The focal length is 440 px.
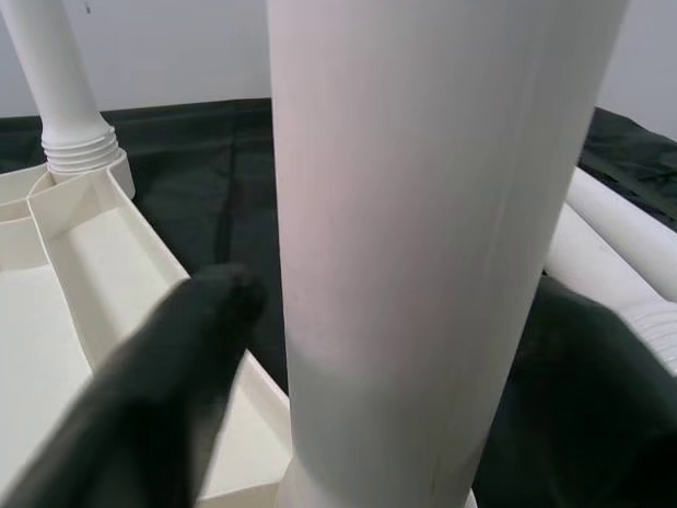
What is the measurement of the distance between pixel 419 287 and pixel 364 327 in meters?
0.010

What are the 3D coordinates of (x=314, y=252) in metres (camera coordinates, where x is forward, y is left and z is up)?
(0.060, 0.003, 0.000)

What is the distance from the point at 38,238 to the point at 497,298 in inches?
13.15

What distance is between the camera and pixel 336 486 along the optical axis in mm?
80

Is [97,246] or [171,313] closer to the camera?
[171,313]

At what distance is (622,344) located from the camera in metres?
0.066

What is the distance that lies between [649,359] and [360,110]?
55 mm

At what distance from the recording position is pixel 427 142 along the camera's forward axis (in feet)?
0.160

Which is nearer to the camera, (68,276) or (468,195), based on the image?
(468,195)

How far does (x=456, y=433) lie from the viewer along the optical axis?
7.2 cm

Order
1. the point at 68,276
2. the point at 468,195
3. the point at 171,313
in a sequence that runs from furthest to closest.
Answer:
1. the point at 68,276
2. the point at 171,313
3. the point at 468,195

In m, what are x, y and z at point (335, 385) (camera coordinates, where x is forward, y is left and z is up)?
(0.069, 0.001, -0.020)

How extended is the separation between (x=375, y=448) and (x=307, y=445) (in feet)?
0.048

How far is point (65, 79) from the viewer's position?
33.4cm

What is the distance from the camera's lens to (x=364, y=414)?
6.9 cm

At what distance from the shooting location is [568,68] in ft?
0.153

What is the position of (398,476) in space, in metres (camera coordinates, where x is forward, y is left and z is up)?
(0.075, -0.010, -0.037)

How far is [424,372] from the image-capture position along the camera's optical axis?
63 millimetres

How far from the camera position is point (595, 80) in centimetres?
5.0

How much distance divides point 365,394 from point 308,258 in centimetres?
2.3

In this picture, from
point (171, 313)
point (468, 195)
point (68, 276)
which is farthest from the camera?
point (68, 276)

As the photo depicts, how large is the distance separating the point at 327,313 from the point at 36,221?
32.1 centimetres

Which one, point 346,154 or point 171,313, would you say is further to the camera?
point 171,313
